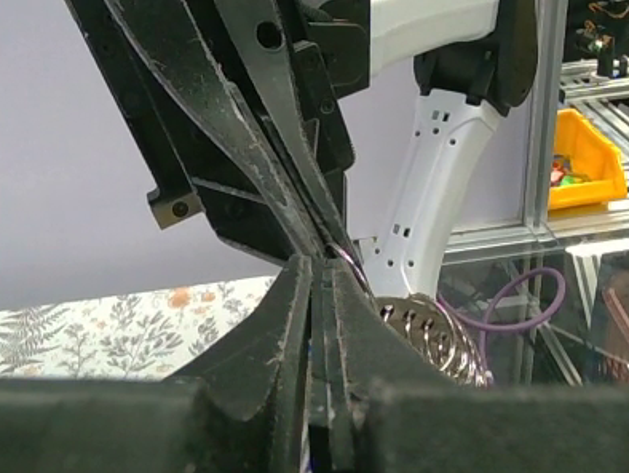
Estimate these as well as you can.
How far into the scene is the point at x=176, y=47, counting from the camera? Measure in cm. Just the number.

18.1

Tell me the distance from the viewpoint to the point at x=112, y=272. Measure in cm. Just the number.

88.5

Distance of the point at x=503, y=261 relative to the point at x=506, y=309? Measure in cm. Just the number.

9.4

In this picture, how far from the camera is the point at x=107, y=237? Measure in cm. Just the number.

85.3

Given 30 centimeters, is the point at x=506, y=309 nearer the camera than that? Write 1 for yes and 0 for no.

0

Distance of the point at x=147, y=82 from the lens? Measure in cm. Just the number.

19.8

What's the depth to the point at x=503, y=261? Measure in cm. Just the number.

83.0

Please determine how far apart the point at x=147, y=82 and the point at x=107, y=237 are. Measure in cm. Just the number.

69.6

